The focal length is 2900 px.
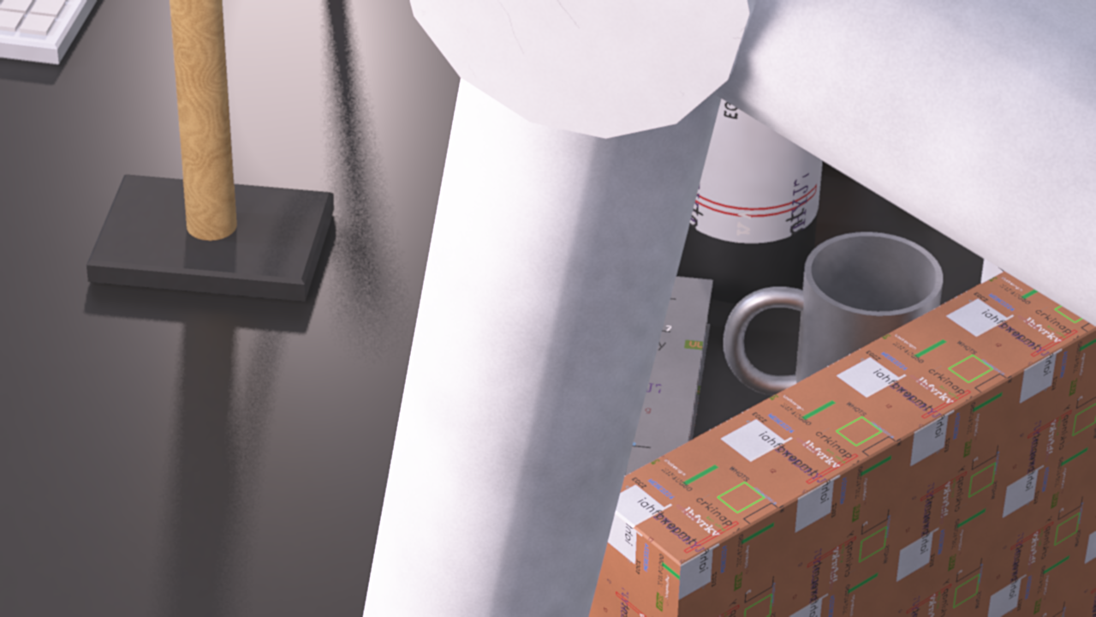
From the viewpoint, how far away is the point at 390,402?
145.1cm

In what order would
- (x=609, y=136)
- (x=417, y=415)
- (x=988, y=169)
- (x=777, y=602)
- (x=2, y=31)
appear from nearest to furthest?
(x=988, y=169) < (x=609, y=136) < (x=417, y=415) < (x=777, y=602) < (x=2, y=31)

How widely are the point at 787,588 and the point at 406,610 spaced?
294 mm

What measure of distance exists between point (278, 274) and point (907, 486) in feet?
1.493

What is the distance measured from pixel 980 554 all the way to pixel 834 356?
178 mm

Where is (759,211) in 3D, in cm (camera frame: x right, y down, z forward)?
(10.8, -5.0, 148.1)

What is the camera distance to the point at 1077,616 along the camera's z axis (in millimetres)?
1321

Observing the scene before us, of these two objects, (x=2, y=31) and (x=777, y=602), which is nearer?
(x=777, y=602)

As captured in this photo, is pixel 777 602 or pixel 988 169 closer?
pixel 988 169

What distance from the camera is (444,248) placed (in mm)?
804

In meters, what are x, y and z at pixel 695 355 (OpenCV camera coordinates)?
(0.073, 0.023, 1.436)

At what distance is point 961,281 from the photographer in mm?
1536

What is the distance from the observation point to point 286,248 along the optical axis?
1.526m

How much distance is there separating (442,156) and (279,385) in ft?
0.710

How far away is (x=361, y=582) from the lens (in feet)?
4.421

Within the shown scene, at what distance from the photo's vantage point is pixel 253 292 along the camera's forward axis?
1.512 m

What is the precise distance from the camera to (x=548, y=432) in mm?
821

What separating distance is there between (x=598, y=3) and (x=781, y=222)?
0.792m

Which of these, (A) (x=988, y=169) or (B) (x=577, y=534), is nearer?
(A) (x=988, y=169)

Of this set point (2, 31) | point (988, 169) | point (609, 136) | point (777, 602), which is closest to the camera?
point (988, 169)

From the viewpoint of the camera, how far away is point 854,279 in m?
1.425

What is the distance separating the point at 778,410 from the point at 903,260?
0.276 meters

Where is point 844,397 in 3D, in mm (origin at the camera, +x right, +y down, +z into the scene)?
(119, 36, 1163)
